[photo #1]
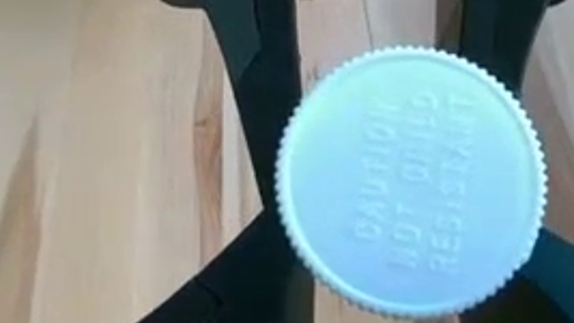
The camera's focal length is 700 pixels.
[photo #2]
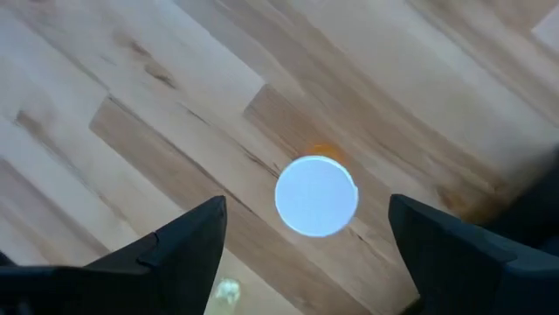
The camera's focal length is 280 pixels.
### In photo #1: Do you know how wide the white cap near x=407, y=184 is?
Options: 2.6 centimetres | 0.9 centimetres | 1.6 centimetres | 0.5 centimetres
2.6 centimetres

